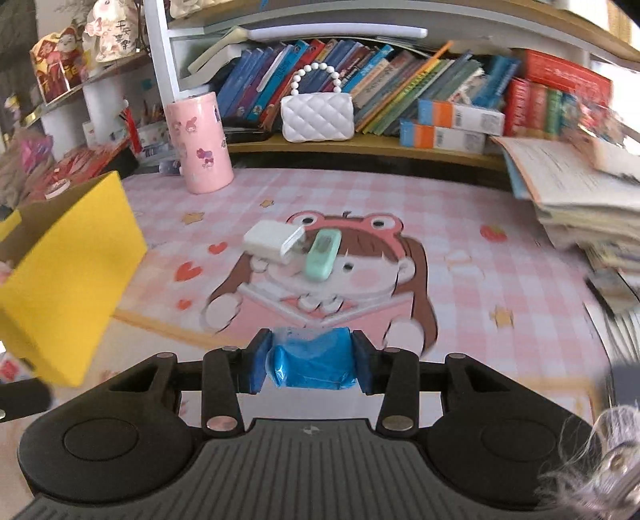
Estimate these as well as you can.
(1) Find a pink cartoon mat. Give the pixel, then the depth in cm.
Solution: x=460, y=208, 36.2cm
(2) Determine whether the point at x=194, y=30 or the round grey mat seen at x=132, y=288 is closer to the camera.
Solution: No round grey mat in view
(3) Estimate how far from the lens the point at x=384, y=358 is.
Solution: Around 9.5cm
